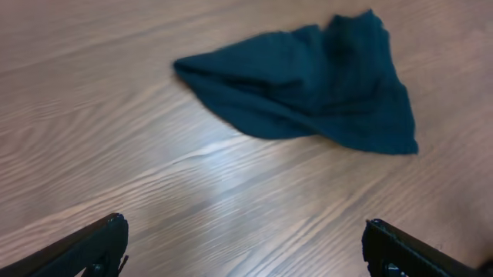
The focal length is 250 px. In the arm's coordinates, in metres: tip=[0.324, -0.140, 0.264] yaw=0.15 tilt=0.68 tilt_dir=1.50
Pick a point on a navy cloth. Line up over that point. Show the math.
Navy cloth: pixel (303, 81)
Going straight down, the gripper lands at: (212, 200)
Offset right in the picture ≈ 0.142 m
Offset up in the picture ≈ 0.191 m
Picture right, in the arm's axes = (cos(yaw), sin(yaw)) = (cos(0.15), sin(0.15)) = (0.989, 0.149)
Picture up, in the arm's axes = (-sin(yaw), cos(yaw)) = (-0.149, 0.989)
Move = offset right × picture right + offset up × picture up = 0.142 × (0.989, 0.149) + 0.191 × (-0.149, 0.989) = (0.112, 0.210) m
New position = tip + move = (0.324, -0.140) + (0.112, 0.210) = (0.436, 0.070) m
Length of the move = √(0.112² + 0.210²) = 0.238 m
Lined up before moving (within 0.02 m)? 0.238 ≥ 0.02, so no
